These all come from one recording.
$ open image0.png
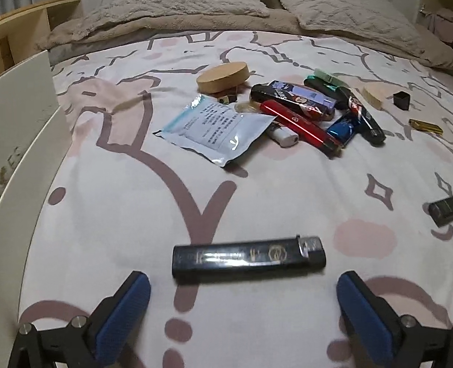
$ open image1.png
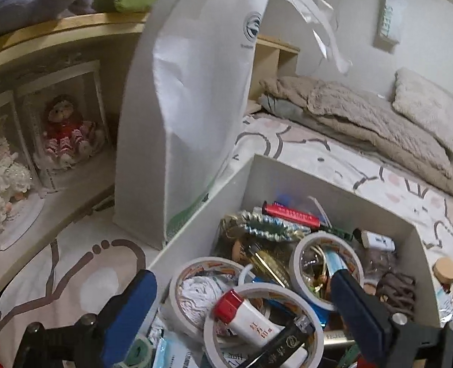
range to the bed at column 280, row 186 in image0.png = 0.147 meters.
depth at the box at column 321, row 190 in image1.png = 0.277 meters.
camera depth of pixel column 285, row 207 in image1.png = 0.278 meters.
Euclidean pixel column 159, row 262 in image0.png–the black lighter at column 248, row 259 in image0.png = 0.049 meters.
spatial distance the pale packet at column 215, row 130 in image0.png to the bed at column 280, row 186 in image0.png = 0.076 meters.
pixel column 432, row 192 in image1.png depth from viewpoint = 0.505 meters.
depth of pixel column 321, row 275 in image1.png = 0.215 meters.
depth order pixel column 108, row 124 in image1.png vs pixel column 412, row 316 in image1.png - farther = Pixel column 108, row 124 in image1.png.
